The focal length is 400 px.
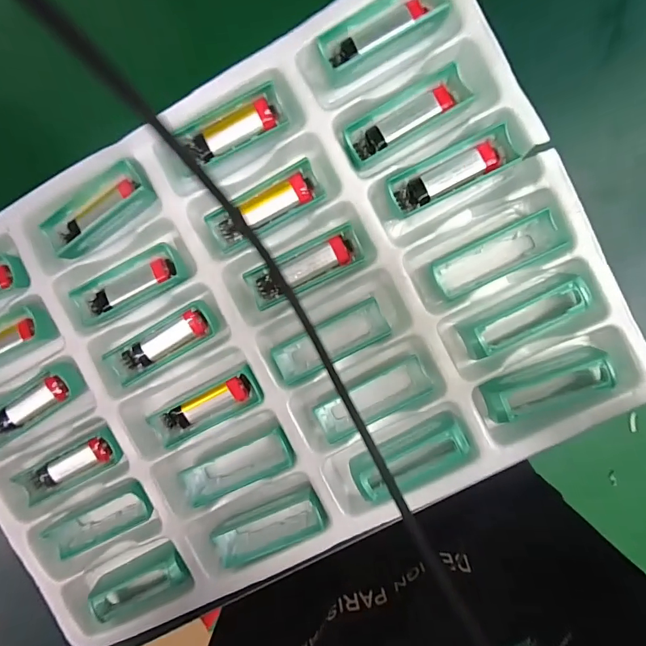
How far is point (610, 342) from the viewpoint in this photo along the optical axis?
270mm

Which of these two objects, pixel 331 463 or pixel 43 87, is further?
pixel 43 87

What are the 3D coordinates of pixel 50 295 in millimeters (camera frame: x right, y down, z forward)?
(-194, -19, 276)

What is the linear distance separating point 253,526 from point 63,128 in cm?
87.3

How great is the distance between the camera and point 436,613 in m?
0.24

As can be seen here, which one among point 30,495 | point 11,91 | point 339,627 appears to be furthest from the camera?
point 11,91

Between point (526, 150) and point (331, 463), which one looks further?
point (331, 463)

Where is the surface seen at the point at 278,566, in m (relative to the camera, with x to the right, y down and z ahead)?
(-0.032, 0.175, 0.283)

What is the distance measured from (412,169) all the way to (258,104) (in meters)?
0.11

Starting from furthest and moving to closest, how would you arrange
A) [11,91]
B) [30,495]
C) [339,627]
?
[11,91] > [30,495] > [339,627]

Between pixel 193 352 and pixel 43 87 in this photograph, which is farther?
pixel 43 87

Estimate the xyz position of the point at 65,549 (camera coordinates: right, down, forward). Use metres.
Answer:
(-0.191, 0.169, 0.288)

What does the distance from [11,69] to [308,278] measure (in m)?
0.79

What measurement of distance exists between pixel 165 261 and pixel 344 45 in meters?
0.19

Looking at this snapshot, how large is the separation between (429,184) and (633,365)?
0.572 feet

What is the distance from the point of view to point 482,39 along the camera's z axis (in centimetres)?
24.7

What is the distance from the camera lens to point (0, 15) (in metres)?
0.65

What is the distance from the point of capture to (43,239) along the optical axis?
275 millimetres

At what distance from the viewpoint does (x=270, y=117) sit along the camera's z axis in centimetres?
26.9

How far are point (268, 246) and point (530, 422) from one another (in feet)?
0.70

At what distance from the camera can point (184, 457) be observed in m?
0.29

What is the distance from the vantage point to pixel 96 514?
1.016 ft

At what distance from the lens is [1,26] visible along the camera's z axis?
0.65 metres
